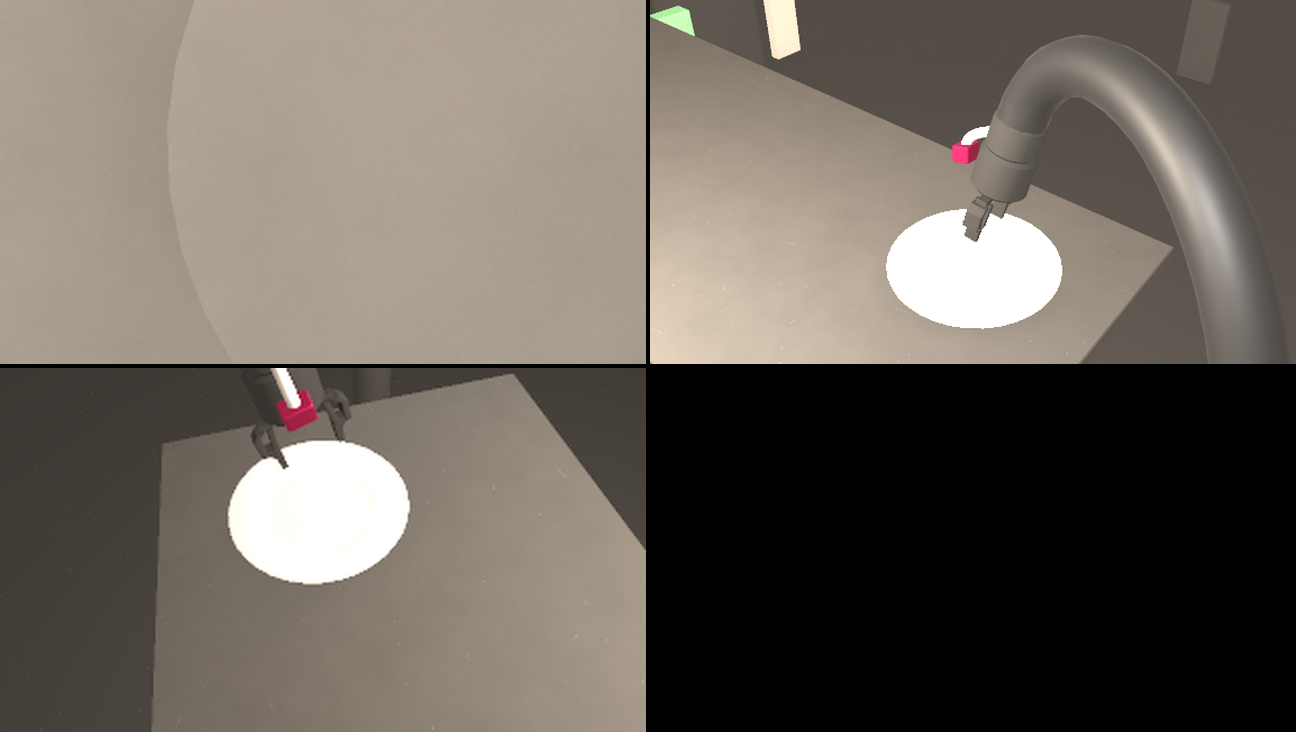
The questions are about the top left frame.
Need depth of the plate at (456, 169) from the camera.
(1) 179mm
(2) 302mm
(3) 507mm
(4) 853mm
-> 1
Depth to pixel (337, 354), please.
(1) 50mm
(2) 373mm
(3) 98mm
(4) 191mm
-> 4
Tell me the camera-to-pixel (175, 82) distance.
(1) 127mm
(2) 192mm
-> 2
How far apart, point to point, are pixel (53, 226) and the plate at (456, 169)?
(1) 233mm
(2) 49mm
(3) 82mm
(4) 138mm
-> 3
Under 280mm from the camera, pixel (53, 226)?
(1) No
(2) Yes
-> 2
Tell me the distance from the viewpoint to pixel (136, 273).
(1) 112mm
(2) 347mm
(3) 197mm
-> 3
